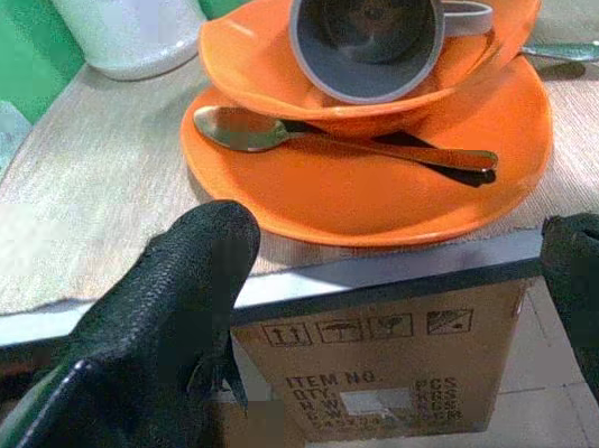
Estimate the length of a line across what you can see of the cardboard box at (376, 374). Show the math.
Real size ≈ 32.4 cm
Opposite edges: (272, 391), (507, 354)
Apparent size = √((507 - 272)² + (391 - 354)²) = 238 px
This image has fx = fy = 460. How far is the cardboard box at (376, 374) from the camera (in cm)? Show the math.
Distance = focal length × real size / apparent size = 460 × 32.4 / 238 = 62.6 cm
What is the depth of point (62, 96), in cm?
38.0
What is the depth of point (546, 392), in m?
0.80
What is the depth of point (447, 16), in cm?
25.6
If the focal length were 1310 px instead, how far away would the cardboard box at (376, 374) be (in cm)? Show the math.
Distance = focal length × real size / apparent size = 1310 × 32.4 / 238 = 178.3 cm
